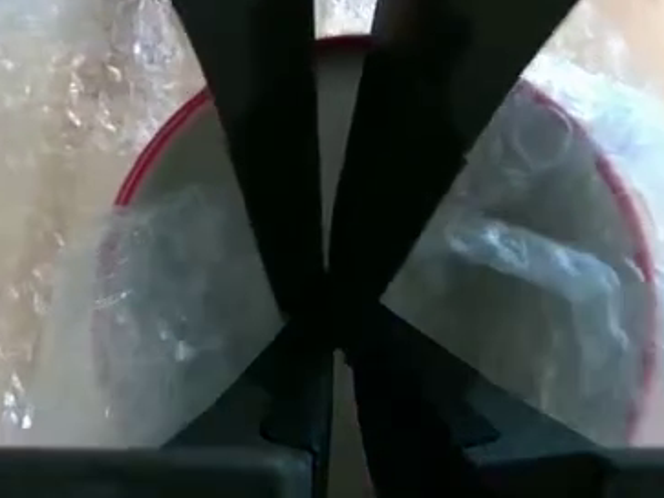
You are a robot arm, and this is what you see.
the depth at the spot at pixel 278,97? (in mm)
about 69 mm
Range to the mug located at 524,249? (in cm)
about 12.1 cm
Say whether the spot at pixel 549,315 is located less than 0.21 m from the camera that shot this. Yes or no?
yes
